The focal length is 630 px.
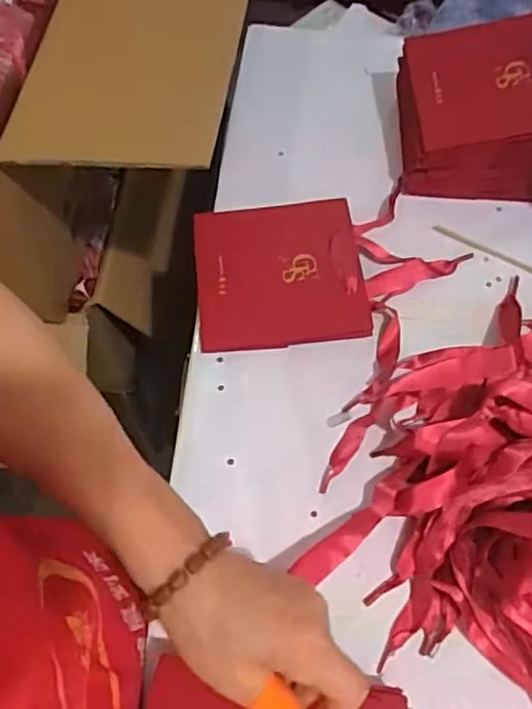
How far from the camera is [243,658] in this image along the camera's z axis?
28.5 centimetres

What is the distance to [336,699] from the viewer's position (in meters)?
0.289

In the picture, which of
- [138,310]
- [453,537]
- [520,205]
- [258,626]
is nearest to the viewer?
[258,626]

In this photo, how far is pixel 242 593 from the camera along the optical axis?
0.296 meters

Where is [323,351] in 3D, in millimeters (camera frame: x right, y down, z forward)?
(47, -2, 513)

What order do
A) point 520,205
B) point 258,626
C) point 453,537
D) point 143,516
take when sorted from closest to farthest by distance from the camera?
point 258,626, point 143,516, point 453,537, point 520,205

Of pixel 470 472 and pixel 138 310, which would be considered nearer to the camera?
pixel 470 472

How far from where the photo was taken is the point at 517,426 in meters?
0.446

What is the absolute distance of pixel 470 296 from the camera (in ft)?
1.780

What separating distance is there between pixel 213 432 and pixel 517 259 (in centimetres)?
31.8

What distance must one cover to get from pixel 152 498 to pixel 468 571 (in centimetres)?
22.2

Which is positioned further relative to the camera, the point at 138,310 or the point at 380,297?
the point at 138,310

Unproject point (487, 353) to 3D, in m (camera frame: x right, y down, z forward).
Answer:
(0.173, -0.001, 0.485)

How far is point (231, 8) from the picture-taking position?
0.851 m

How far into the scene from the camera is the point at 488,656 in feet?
1.305

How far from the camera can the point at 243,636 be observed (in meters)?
0.285

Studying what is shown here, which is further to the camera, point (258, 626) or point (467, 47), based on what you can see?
point (467, 47)

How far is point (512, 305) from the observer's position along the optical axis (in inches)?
21.14

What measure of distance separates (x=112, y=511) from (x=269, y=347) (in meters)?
0.235

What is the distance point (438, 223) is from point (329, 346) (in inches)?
6.99

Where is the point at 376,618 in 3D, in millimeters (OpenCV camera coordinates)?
(74, 177, 413)

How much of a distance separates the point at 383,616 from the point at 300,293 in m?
0.261

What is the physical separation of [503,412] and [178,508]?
0.248 m
